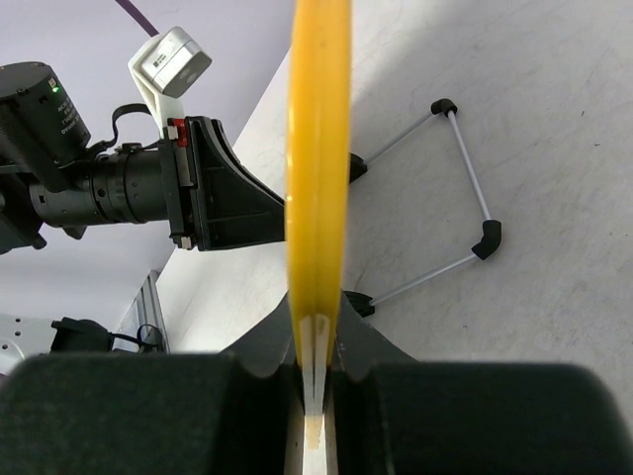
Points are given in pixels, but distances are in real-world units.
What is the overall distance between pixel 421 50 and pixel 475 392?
1.379 ft

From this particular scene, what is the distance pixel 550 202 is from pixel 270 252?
0.307 metres

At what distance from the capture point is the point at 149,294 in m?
0.744

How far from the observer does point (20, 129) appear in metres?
0.244

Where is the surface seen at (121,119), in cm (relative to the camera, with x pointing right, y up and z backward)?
(-35.3, 22.2, -68.8)

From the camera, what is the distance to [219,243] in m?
0.294

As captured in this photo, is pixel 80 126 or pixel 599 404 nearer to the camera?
pixel 599 404

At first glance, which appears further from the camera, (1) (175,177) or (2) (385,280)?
(2) (385,280)

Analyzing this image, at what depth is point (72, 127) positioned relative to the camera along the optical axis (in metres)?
0.264

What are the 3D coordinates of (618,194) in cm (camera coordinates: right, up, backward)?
(15.5, 2.5, -19.7)

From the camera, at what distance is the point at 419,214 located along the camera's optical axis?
29.7cm

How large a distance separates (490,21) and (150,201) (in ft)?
1.037

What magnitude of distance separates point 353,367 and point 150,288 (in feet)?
2.510

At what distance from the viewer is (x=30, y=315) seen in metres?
0.740

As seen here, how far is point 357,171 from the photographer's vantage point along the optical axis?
1.232 ft

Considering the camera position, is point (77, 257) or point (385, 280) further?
point (77, 257)

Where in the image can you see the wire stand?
(486, 238)

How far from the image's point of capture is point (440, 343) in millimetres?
240
